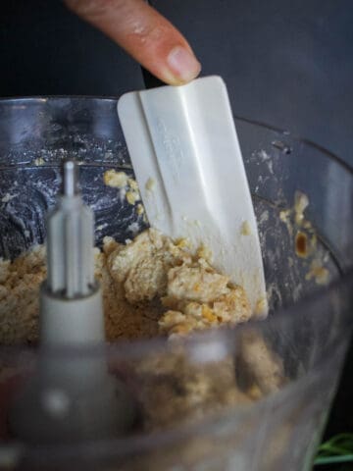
How wide does the white spatula at (196, 175) measure (millimetres)?
Approximately 45mm
i need the depth for the white spatula at (196, 175)
(in millimetres)
Approximately 453mm
